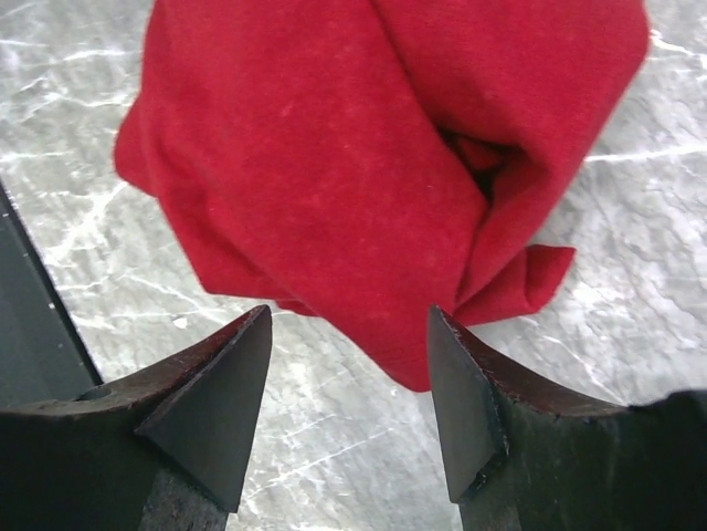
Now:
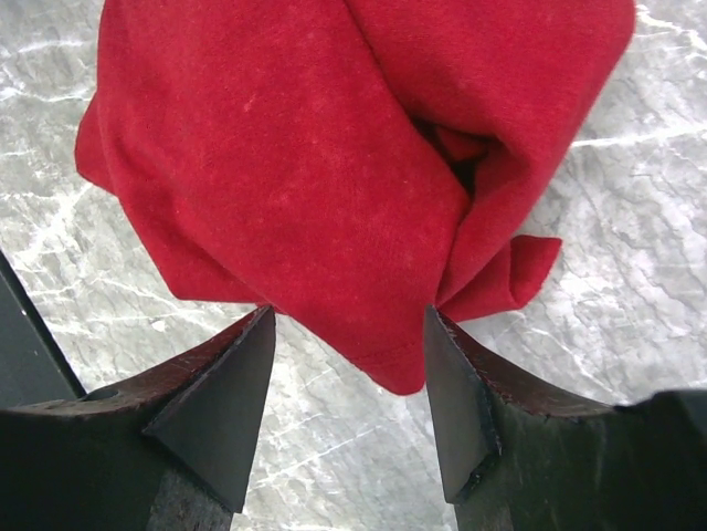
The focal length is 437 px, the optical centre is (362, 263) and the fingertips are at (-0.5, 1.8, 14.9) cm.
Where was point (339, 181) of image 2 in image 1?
[368, 183]
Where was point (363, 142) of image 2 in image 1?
[392, 148]
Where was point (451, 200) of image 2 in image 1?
[471, 206]
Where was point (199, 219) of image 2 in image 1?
[232, 217]
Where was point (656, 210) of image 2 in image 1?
[667, 224]
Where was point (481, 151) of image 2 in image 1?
[499, 162]
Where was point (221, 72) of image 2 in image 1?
[261, 80]
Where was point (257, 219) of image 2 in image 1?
[289, 217]
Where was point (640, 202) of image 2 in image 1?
[651, 216]
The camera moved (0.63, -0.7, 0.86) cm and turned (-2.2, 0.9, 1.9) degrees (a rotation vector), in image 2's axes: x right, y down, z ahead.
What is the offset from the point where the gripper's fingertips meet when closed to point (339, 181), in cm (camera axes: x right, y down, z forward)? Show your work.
Same point in image 1: (368, 183)
Lens distortion: small
Without the rotation = (368, 183) rotated by (2.2, -0.9, -1.9) degrees = (358, 165)
Shift in x = 358 − 339 = 19 px
Pixels from centre = 358 − 362 = -4 px
Depth = (focal length × move right − pixels from centre × move ahead) ÷ shift = (437 × 0.63 − (-4) × 0.86) ÷ 19 = (275.31 − (-3.44)) ÷ 19 = 278.75 ÷ 19 = 14.7 cm
Right of the camera = (x − centre x) × depth ÷ focal length = (339 − 362) × 14.7 ÷ 437 = -0.8 cm
Down from the camera = (y − centre y) × depth ÷ focal length = (181 − 263) × 14.7 ÷ 437 = -2.8 cm
Offset = (right, down, depth) − fingertips = (-0.8, -2.8, 14.7) − (-0.5, 1.8, 14.9) = (-0.3, -4.6, -0.2) cm
Would closing now pinch that exact spot? no
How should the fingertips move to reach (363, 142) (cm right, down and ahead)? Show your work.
Same point in image 1: (392, 148)
Lens distortion: small
Without the rotation = (392, 148) rotated by (2.2, -0.9, -1.9) degrees = (381, 129)
Shift in x = 381 − 363 = 18 px
Pixels from centre = 381 − 362 = 19 px
Depth = (focal length × move right − pixels from centre × move ahead) ÷ shift = (437 × 0.63 − 19 × 0.86) ÷ 18 = (275.31 − 16.34) ÷ 18 = 258.97 ÷ 18 = 14.4 cm
Right of the camera = (x − centre x) × depth ÷ focal length = (363 − 362) × 14.4 ÷ 437 = 0.0 cm
Down from the camera = (y − centre y) × depth ÷ focal length = (142 − 263) × 14.4 ÷ 437 = -4.0 cm
Offset = (right, down, depth) − fingertips = (0.0, -4.0, 14.4) − (-0.5, 1.8, 14.9) = (0.5, -5.8, -0.5) cm
Would closing now pinch that exact spot? no
